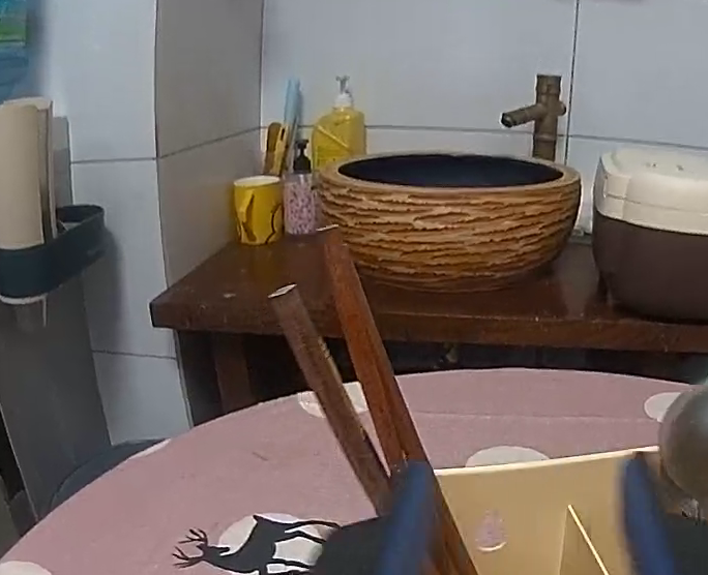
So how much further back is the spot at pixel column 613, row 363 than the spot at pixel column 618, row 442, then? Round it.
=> 29 cm
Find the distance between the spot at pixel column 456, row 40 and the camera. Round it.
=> 110 cm
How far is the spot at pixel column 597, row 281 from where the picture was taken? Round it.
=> 85 cm
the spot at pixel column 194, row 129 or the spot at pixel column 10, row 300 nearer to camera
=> the spot at pixel column 10, row 300
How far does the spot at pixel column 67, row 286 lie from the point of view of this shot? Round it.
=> 91 cm
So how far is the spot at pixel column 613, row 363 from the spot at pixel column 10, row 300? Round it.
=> 77 cm
